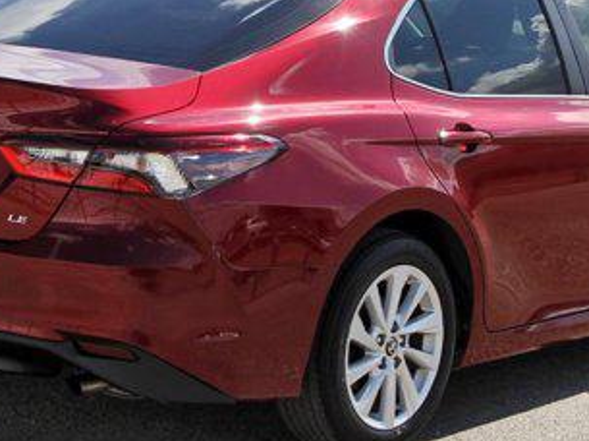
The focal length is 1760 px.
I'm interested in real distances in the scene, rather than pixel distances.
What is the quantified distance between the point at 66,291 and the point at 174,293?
29 centimetres

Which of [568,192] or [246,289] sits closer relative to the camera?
[246,289]

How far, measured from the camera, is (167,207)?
4725 mm

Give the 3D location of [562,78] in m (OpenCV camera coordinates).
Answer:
(0.94, -0.50, 6.14)

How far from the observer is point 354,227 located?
509cm

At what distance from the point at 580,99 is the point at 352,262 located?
1381 millimetres

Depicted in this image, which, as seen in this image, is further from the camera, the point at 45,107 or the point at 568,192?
the point at 568,192

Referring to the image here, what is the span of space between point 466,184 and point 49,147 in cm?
143

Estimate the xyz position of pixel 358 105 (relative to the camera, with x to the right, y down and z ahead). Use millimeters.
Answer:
(191, -344, 5266)

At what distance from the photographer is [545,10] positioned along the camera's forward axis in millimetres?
6186

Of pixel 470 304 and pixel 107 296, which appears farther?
pixel 470 304

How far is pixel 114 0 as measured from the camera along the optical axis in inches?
223

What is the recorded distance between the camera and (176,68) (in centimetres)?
506

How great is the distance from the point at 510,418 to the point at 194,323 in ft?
5.15

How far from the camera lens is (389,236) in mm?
5305

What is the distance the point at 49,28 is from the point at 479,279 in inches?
62.4

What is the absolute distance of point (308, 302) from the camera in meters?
5.01

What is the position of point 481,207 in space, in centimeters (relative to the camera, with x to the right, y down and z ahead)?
(60, -4, 560)

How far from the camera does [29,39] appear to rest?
545cm

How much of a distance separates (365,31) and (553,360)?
189cm

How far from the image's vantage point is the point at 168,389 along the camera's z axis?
482 cm
